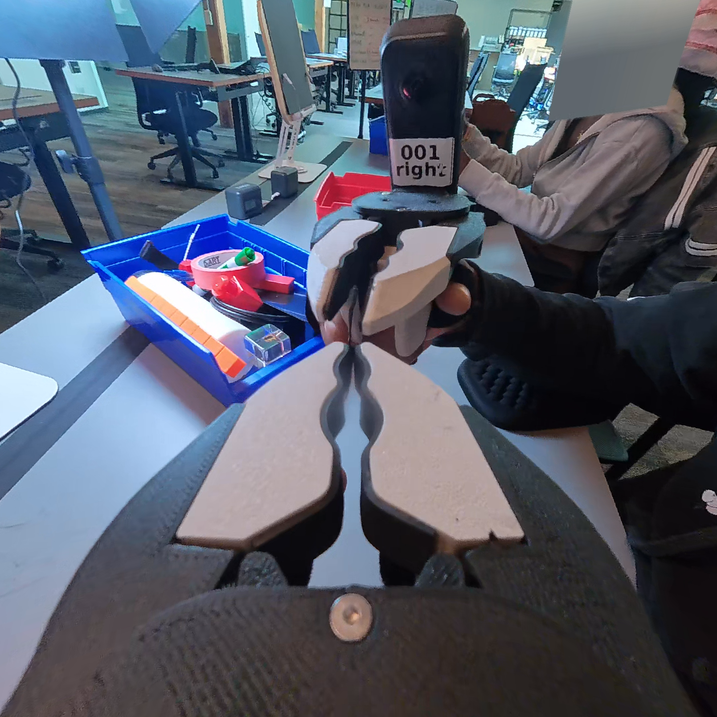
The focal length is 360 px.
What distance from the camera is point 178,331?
34.7 centimetres

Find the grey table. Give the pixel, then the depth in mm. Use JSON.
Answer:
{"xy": [65, 477], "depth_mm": 329}

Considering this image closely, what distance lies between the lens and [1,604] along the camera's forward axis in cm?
25.1

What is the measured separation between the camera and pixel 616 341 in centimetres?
37.7

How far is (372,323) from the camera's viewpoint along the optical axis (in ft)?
0.463

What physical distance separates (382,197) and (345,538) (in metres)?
0.272

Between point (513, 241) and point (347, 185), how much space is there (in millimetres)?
403

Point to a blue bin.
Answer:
(157, 333)

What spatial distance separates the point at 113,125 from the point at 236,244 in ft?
18.506

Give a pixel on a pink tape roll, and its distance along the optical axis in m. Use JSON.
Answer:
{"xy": [229, 266], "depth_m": 0.473}

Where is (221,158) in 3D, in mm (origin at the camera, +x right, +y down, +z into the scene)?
(-1366, -1976, 3628)

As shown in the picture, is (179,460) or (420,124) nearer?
(179,460)

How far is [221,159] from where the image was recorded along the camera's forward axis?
11.901 ft

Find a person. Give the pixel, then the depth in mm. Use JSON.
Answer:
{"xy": [574, 185], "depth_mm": 878}

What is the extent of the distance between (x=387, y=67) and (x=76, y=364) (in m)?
0.470

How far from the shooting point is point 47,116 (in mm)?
1550

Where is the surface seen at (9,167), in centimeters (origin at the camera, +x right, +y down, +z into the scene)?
(-167.0, -91.0, 173.2)

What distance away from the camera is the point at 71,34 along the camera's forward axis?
48.7 centimetres

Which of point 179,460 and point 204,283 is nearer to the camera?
point 179,460

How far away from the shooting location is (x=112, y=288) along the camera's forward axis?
1.489 ft

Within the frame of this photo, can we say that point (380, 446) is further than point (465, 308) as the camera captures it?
No
